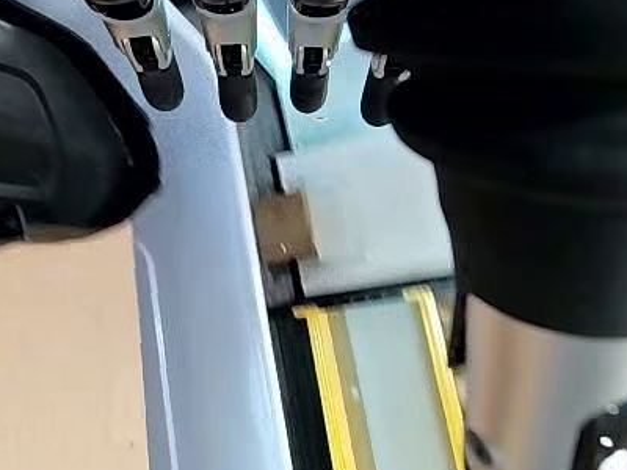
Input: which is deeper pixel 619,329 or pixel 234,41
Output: pixel 234,41
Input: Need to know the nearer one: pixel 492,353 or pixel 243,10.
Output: pixel 492,353
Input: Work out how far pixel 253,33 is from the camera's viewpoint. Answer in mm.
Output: roughly 168 millimetres
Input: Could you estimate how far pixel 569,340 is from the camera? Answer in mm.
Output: roughly 61 millimetres
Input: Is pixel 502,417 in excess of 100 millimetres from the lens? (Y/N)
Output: N
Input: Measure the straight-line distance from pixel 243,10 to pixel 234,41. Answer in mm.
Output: roughly 13 millimetres
